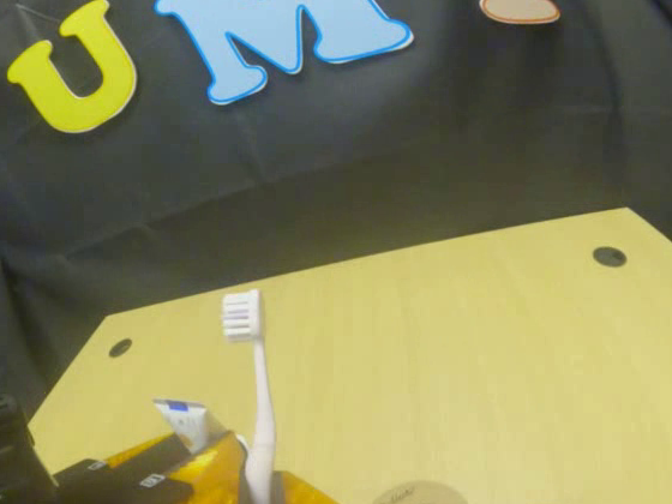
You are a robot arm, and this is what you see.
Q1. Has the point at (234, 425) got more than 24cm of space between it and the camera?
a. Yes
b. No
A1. a

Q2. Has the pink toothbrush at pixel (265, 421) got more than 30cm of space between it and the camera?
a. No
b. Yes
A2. a

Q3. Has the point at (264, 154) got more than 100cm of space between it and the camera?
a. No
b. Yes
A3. a

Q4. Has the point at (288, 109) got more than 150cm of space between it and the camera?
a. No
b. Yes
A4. a

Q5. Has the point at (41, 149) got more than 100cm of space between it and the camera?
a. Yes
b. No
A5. b

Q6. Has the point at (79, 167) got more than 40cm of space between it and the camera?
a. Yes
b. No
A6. a

